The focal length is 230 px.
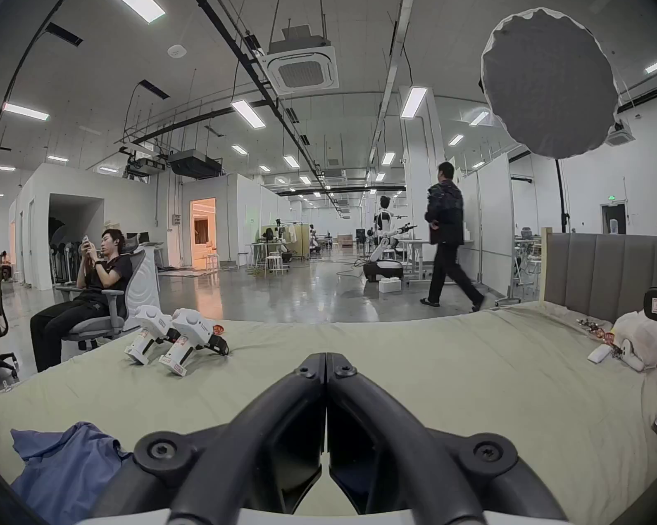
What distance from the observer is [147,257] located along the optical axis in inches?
79.76

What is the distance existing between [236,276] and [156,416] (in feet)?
17.243

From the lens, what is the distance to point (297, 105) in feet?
18.957

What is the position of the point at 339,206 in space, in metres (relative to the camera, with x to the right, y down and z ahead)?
(0.360, -1.762, 7.230)

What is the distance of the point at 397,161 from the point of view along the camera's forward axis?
6.876 m

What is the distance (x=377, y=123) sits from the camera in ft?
19.237

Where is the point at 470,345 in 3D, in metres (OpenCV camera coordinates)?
(0.469, 0.278, 0.656)

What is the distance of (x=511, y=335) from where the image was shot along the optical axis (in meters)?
0.653

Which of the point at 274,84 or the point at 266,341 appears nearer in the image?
the point at 266,341

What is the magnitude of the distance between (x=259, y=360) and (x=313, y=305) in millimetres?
2411

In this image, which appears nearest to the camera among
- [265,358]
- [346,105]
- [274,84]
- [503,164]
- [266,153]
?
[265,358]

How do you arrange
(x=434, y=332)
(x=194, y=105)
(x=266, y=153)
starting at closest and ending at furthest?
1. (x=434, y=332)
2. (x=194, y=105)
3. (x=266, y=153)

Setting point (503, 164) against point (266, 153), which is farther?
point (266, 153)

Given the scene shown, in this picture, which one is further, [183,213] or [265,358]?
[183,213]

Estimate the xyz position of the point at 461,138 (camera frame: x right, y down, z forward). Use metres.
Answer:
(4.203, -3.854, 5.930)

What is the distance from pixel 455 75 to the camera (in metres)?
3.906

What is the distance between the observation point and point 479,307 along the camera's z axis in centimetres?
228.6

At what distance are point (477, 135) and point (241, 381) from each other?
8.510 metres

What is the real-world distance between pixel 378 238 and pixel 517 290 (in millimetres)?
2587

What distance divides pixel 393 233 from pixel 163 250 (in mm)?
6496

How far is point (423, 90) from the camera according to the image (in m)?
3.124

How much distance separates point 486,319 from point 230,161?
802.9cm

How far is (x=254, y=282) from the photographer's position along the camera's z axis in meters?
4.715
